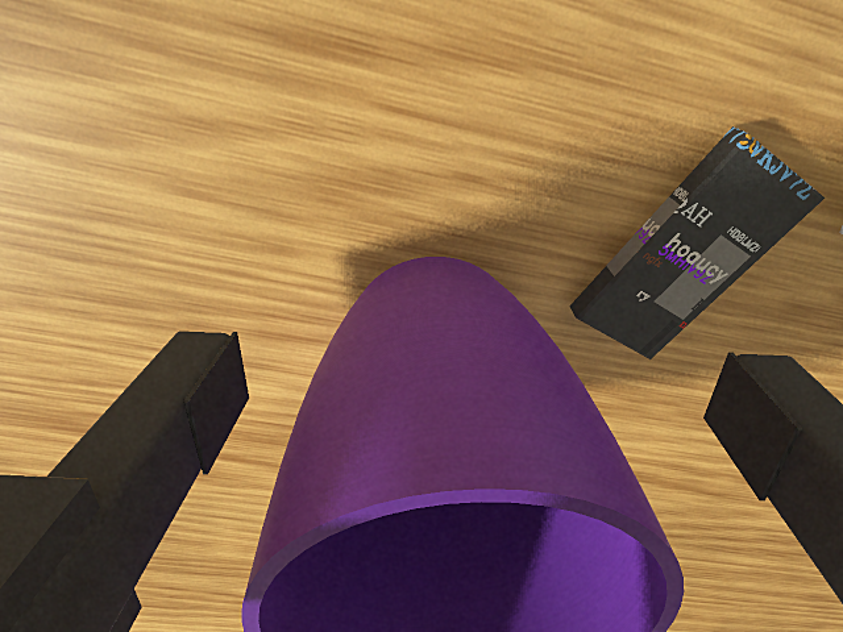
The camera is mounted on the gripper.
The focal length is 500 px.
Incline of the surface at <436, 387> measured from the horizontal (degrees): 88°
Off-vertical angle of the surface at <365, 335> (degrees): 7°
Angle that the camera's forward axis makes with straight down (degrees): 34°
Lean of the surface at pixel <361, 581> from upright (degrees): 2°
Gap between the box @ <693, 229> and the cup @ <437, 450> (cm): 1.3 centimetres
